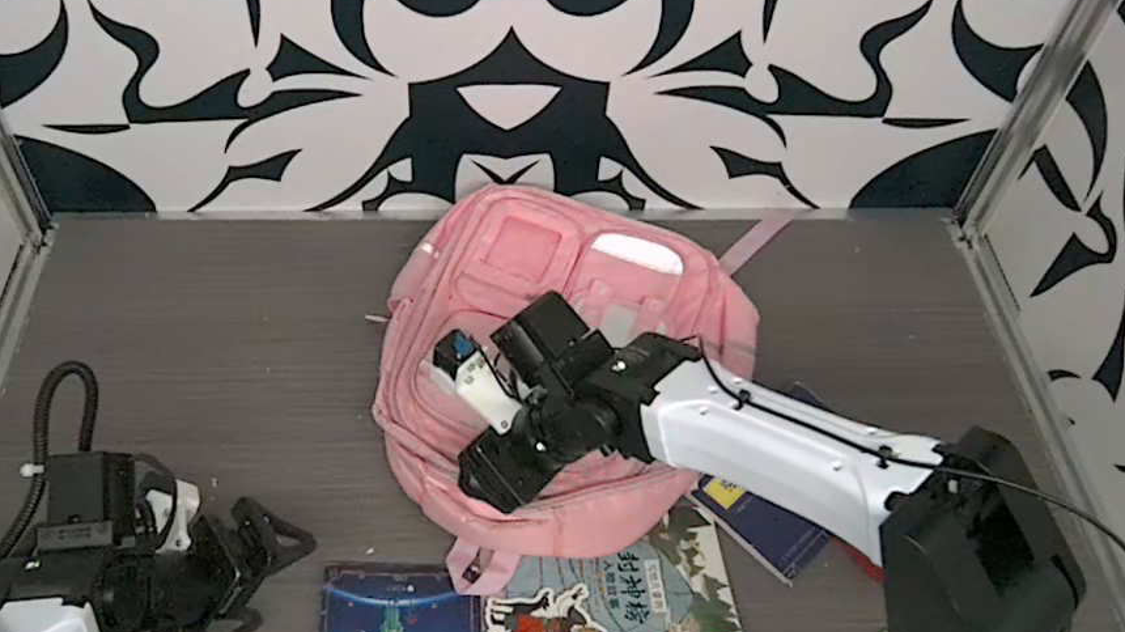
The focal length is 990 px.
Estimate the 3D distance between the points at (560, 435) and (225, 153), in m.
0.652
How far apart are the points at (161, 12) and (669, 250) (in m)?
0.617
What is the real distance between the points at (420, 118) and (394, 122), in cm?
3.2
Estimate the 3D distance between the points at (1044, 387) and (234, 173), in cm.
99.6
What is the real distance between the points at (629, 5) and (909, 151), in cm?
42.4
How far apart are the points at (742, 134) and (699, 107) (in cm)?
6.9
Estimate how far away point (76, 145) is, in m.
1.207
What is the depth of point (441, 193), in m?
1.265
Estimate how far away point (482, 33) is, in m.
1.087
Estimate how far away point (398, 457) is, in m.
0.969
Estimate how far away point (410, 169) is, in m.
1.237
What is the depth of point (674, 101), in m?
1.169
